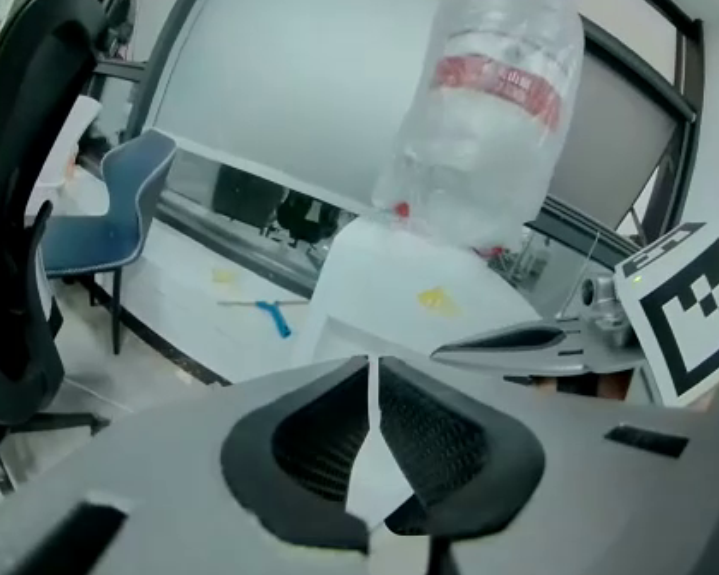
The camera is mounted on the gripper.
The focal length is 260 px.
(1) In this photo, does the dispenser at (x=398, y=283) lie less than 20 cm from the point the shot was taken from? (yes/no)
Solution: No
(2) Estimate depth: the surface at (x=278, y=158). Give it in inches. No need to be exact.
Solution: It's 38 in away.
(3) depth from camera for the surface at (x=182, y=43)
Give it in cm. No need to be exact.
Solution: I'd say 82 cm.
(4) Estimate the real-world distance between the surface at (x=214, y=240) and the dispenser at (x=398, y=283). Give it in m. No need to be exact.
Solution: My estimate is 1.06 m.
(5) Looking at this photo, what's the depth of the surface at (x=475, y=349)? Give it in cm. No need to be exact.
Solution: 16 cm or so.
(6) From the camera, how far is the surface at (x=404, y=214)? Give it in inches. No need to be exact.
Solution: Somewhere near 14 in.
